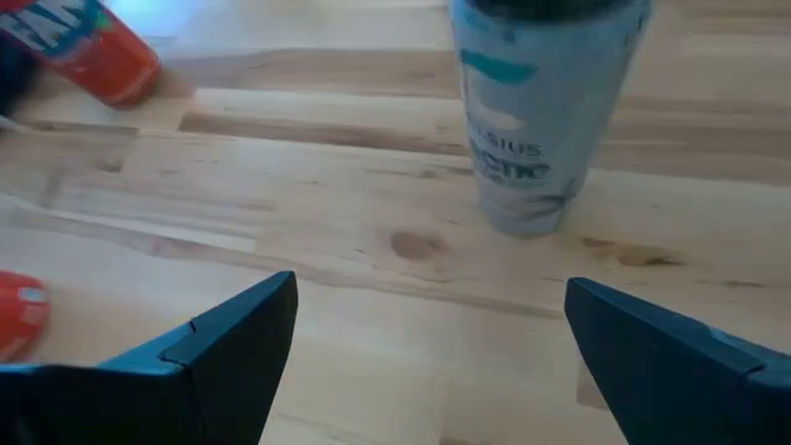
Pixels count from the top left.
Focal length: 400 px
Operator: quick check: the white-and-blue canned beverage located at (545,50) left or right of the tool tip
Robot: The side of the gripper that the white-and-blue canned beverage located at (545,50) is on is the right.
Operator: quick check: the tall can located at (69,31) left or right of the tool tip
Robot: The side of the gripper that the tall can located at (69,31) is on is the left.
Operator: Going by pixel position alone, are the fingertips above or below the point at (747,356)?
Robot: In the frame, the fingertips are above the point at (747,356).
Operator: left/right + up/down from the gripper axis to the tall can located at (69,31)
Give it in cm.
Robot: The sideways and vertical offset from the gripper's axis to the tall can located at (69,31) is 25 centimetres left and 8 centimetres up.
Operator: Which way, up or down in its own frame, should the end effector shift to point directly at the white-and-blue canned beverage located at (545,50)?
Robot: To aim directly at the white-and-blue canned beverage located at (545,50), the end effector must shift, in its own frame, up.
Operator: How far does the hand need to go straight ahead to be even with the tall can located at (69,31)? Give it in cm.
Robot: Projected onto the approach axis, the distance from the fingertips to the tall can located at (69,31) comes to 22 centimetres.
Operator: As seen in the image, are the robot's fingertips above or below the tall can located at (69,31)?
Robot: The robot's fingertips appear below the tall can located at (69,31) in the image.
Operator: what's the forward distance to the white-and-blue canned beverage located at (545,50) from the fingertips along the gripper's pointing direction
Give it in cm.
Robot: The gripper's remaining advance to be level with the white-and-blue canned beverage located at (545,50) is 2 centimetres.
